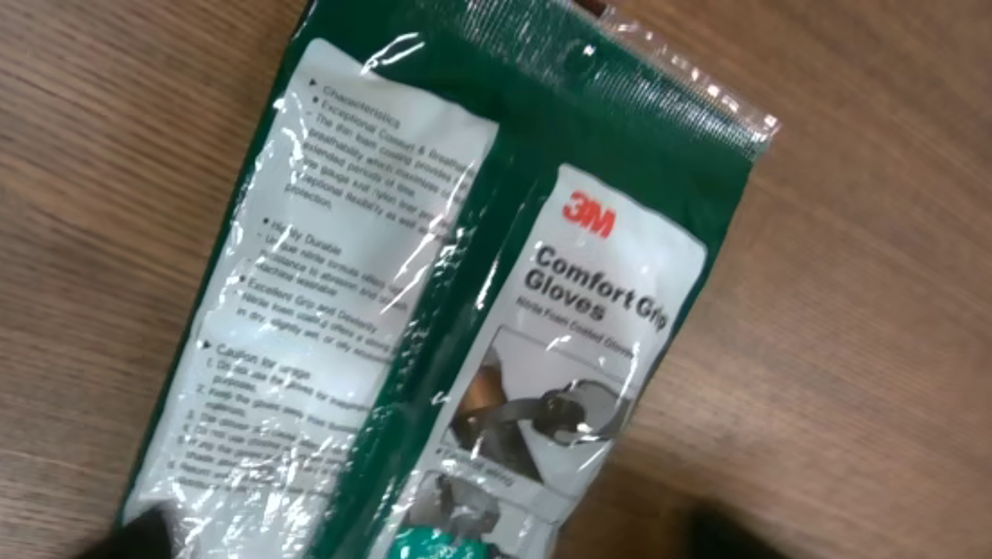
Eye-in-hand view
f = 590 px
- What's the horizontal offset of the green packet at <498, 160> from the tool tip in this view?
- Right: 0.7 inches.
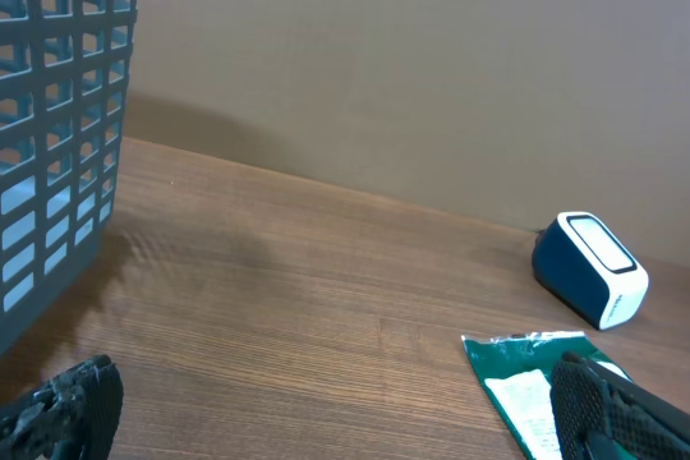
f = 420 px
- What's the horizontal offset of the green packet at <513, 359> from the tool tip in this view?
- Right: 6.2 inches.
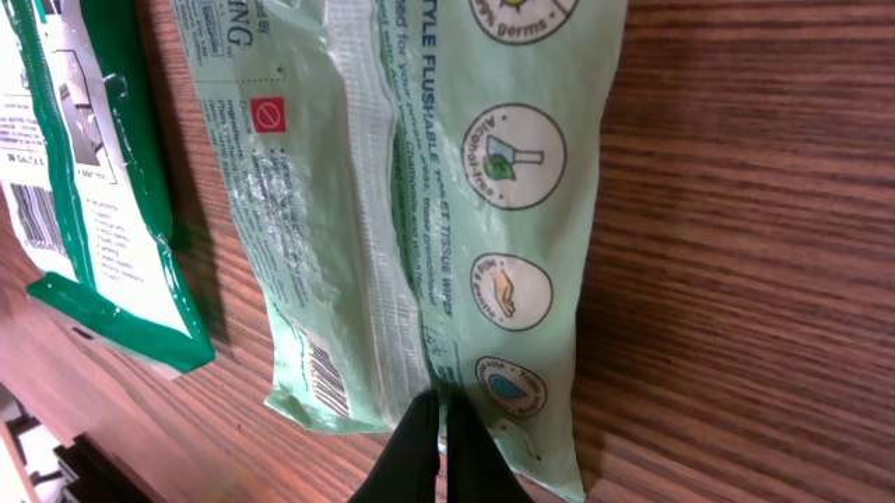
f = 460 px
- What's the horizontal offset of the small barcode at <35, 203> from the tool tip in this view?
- Left: 7.1 inches.
